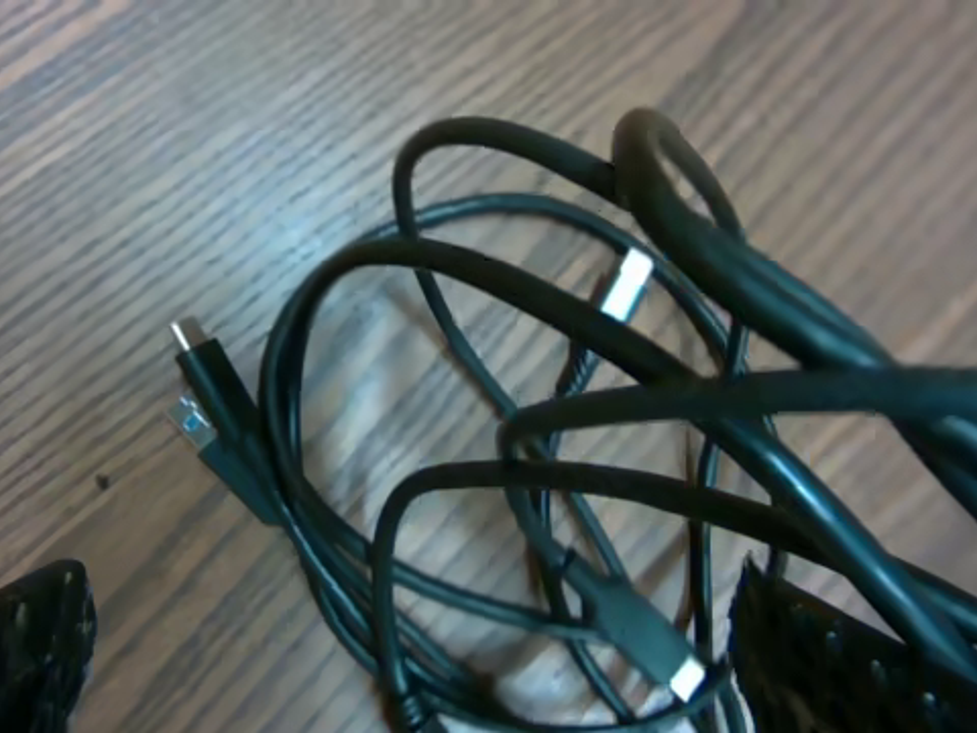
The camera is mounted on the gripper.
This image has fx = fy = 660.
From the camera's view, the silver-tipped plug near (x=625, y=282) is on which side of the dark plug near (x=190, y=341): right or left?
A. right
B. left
A
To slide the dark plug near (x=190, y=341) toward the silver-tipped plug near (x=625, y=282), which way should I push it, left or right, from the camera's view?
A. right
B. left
A
